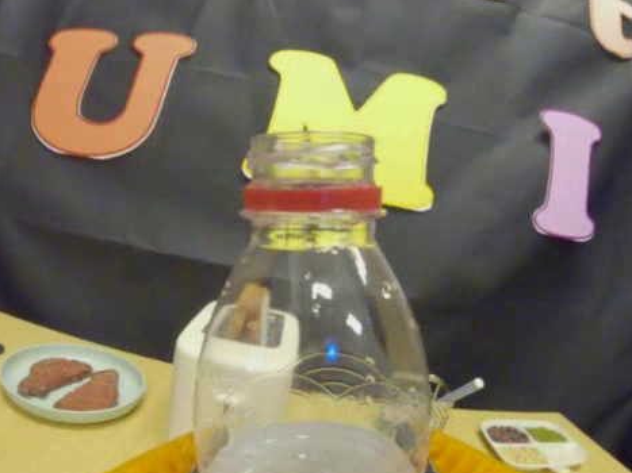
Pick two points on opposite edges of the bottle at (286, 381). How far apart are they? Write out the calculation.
Physical size ≈ 5.5 cm
Opposite edges: (196, 381), (429, 381)
Size in pixels = 429 - 196 = 233 px
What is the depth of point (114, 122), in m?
0.736
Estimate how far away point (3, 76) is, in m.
0.712
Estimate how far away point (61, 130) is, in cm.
73.1
